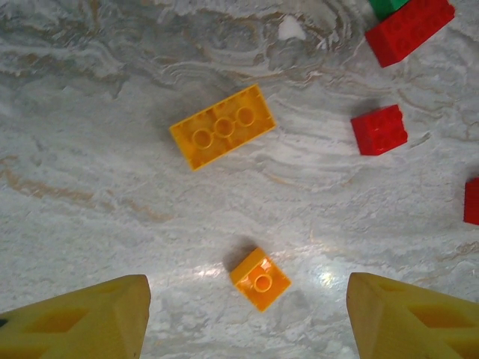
> To give the small orange brick at column 260, row 279 more sideways clearance from the small red brick at column 379, row 129, which way should the small orange brick at column 260, row 279 be slid in the image, right or left?
left
> To start with the rightmost of the two items in the image, which should the arm pick up, the small red brick at column 379, row 129 or the small orange brick at column 260, row 279?
the small red brick
> Cropping steadily from the right border, which object starts losing pixels first: the larger red brick at column 410, row 28 or the long orange brick at column 222, row 126?
the larger red brick
> Which way should I push the long orange brick at column 222, row 126 to get it farther from the larger red brick at column 410, row 28: left or right, from the camera's view?
left
